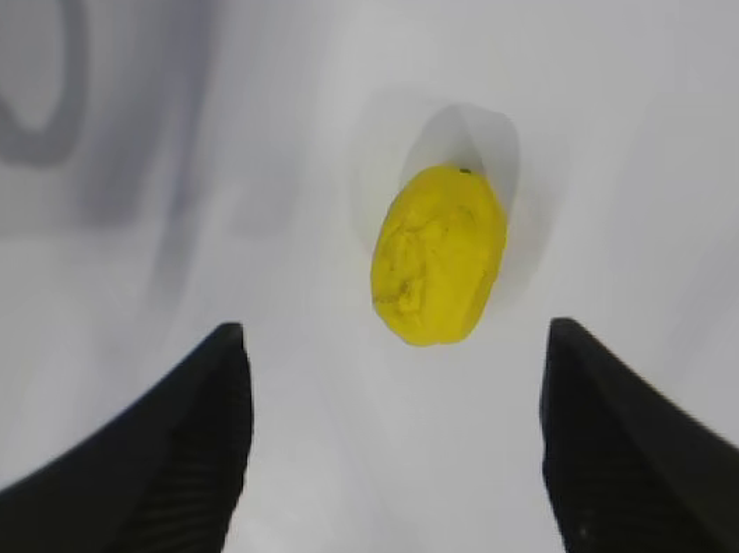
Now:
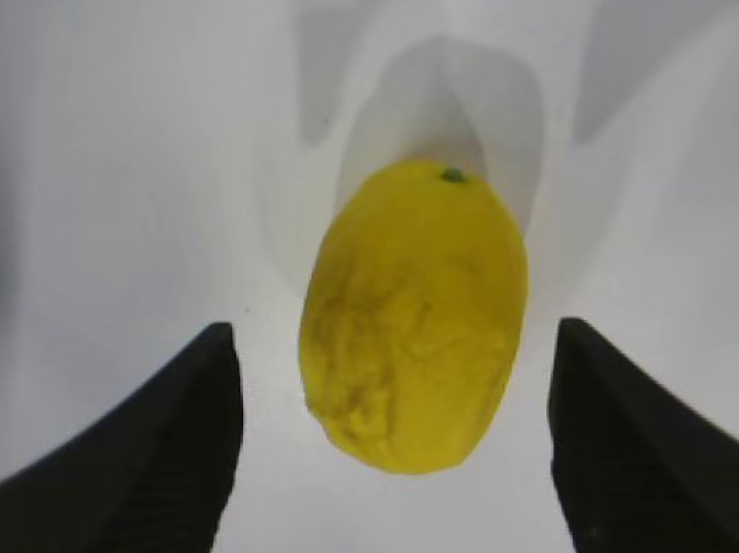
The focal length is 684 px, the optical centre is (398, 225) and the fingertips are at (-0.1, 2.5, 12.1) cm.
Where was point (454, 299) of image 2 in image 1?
[461, 228]
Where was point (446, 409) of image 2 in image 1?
[453, 295]
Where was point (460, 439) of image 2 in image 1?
[461, 318]
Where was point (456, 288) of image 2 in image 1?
[463, 221]
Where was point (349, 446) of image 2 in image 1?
[396, 321]
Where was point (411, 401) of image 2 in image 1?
[434, 287]
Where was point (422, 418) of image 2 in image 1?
[440, 297]
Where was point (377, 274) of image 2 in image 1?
[422, 211]
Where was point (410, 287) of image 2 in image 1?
[438, 218]
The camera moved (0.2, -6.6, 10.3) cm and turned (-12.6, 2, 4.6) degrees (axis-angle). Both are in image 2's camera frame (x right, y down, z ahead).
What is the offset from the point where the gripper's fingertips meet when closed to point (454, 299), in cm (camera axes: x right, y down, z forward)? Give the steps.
In image 1: (461, 228)
Lens distortion: small
Corrected for the turn = (461, 228) rotated by (12.6, -2, -4.6) degrees = (432, 71)
Disparity in y = 71 − 299 = -228 px
Pixels from centre = 71 − 225 = -154 px
Depth = (focal length × move down − pixels from centre × move ahead) ÷ disparity = (684 × (-6.6) − (-154) × 10.3) ÷ (-228) = (-4514.4 − (-1586.2)) ÷ (-228) = -2928.2 ÷ (-228) = 12.8 cm
Right of the camera = (x − centre x) × depth ÷ focal length = (454 − 398) × 12.8 ÷ 684 = 1.0 cm
Down from the camera = (y − centre y) × depth ÷ focal length = (299 − 225) × 12.8 ÷ 684 = 1.4 cm
From the fingertips = (right, down, depth) − fingertips = (1.0, 1.4, 12.8) − (-0.1, 2.5, 12.1) = (1.1, -1.1, 0.7) cm
Is that point where the fingertips would close? maybe
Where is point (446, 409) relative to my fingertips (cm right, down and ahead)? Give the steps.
In image 1: (453, 295)
Lens distortion: small
Corrected for the turn = (453, 295) rotated by (12.6, -2, -4.6) degrees = (428, 140)
Disparity in y = 140 − 409 = -269 px
Pixels from centre = 140 − 225 = -85 px
Depth = (focal length × move down − pixels from centre × move ahead) ÷ disparity = (684 × (-6.6) − (-85) × 10.3) ÷ (-269) = (-4514.4 − (-875.5)) ÷ (-269) = -3638.9 ÷ (-269) = 13.5 cm
Right of the camera = (x − centre x) × depth ÷ focal length = (446 − 398) × 13.5 ÷ 684 = 0.9 cm
Down from the camera = (y − centre y) × depth ÷ focal length = (409 − 225) × 13.5 ÷ 684 = 3.6 cm
From the fingertips = (right, down, depth) − fingertips = (0.9, 3.6, 13.5) − (-0.1, 2.5, 12.1) = (1.0, 1.1, 1.4) cm
Is that point where the fingertips would close? maybe
